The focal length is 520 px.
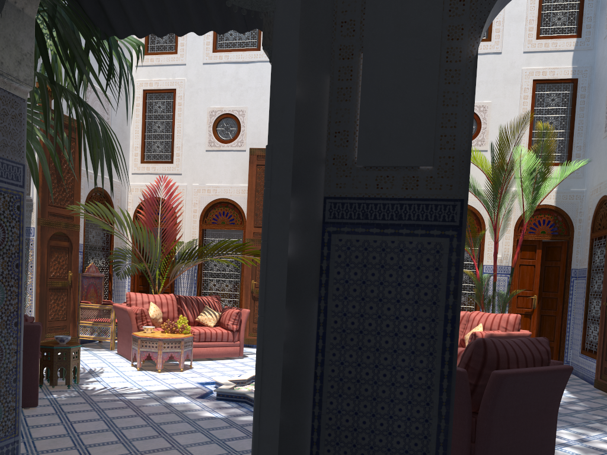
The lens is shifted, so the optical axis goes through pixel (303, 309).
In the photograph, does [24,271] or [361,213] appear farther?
[24,271]

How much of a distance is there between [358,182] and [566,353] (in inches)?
202

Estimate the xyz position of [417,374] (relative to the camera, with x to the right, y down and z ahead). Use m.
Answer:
(0.39, 0.22, 1.78)

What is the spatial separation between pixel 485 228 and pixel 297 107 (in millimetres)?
4774

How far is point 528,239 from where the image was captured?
602cm

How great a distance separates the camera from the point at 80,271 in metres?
6.10

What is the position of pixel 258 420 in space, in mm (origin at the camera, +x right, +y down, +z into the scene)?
(-138, 344, 1604)

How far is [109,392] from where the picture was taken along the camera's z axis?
12.6 feet

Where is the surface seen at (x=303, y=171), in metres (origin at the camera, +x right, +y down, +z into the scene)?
(0.00, -0.49, 1.85)

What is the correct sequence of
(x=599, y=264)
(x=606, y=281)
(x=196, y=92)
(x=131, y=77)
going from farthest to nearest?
(x=196, y=92) > (x=599, y=264) > (x=606, y=281) > (x=131, y=77)

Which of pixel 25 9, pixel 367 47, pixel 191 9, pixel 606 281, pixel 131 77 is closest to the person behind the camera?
pixel 367 47

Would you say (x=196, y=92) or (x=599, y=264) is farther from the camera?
(x=196, y=92)

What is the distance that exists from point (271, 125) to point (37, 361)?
8.07 feet

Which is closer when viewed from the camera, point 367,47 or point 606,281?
point 367,47

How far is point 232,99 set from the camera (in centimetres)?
666

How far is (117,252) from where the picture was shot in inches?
269

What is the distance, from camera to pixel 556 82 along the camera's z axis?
5883 millimetres

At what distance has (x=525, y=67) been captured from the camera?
5932 mm

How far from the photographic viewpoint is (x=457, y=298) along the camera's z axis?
1.72 metres

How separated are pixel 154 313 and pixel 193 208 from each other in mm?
1998

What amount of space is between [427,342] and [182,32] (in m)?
2.04

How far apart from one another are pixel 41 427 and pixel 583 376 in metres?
5.13

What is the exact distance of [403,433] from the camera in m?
1.80
